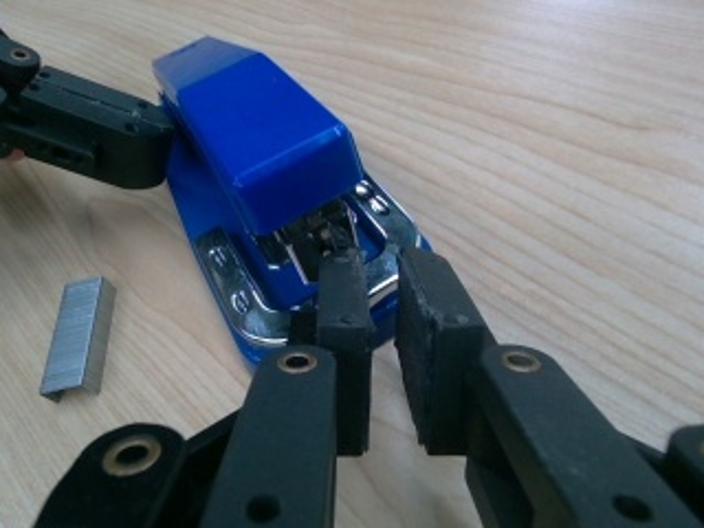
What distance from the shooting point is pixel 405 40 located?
0.205m

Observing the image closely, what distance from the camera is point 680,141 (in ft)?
0.483

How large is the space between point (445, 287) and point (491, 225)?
6.6 centimetres

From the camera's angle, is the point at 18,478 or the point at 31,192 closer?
the point at 18,478

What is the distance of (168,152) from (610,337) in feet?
0.439

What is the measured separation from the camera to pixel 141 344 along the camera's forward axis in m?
0.137

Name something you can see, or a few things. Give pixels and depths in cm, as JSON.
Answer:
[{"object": "stapler", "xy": [262, 141], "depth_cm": 8.6}, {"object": "grey staple strip", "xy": [80, 337], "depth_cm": 13.3}]

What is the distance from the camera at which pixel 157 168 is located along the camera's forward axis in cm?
14.7

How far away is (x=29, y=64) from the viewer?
135 millimetres

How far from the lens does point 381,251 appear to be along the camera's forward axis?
10.7 cm

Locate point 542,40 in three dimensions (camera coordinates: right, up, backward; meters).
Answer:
(0.075, 0.088, -0.189)

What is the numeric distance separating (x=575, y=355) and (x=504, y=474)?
0.193 feet

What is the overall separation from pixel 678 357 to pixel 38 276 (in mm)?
190

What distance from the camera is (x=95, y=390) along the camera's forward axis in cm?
12.9

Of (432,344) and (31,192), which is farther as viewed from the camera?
(31,192)

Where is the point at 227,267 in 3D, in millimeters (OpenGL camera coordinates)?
(-33, -1, -127)

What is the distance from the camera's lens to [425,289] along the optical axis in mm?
81

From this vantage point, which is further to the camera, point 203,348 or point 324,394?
point 203,348
